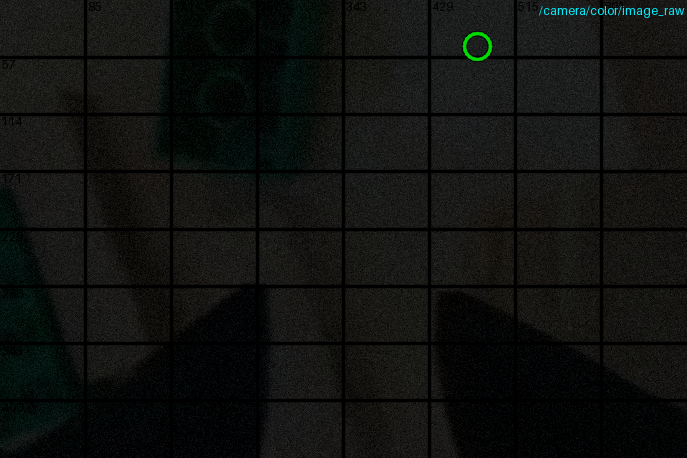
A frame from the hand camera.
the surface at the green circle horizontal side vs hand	right
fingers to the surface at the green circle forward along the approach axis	68mm
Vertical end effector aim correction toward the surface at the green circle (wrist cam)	up
